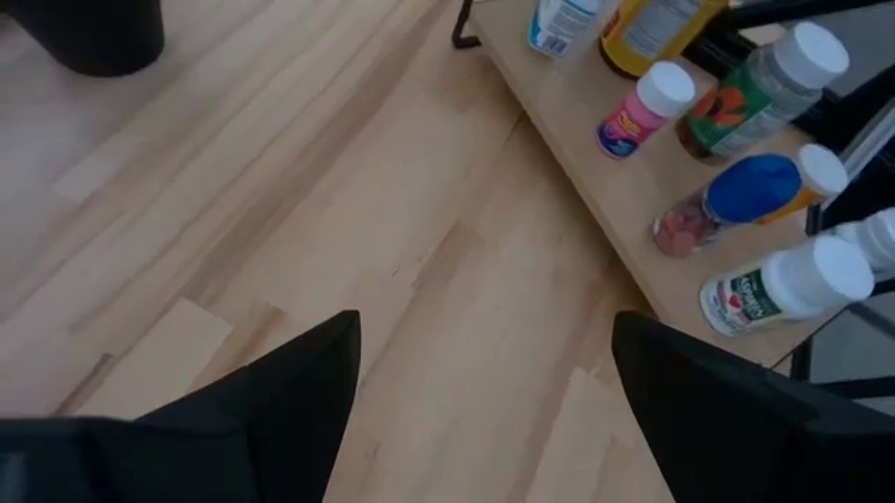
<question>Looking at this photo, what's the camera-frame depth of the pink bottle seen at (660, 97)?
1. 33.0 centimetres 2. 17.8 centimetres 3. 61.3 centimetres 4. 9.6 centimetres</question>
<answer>1</answer>
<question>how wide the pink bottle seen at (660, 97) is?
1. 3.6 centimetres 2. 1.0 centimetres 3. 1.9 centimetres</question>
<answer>1</answer>
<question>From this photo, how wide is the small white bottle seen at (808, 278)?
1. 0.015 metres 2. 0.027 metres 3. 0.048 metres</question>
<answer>3</answer>
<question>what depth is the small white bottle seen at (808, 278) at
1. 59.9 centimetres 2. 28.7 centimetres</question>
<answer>2</answer>
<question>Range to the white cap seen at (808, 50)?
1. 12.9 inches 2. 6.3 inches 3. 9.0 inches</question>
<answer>1</answer>
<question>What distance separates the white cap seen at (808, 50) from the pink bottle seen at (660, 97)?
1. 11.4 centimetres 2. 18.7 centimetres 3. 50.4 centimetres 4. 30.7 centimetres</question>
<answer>1</answer>
